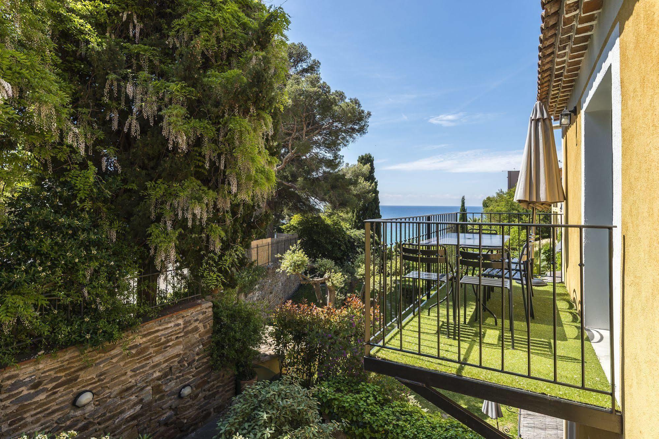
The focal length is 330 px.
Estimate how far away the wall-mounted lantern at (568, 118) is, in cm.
435.9
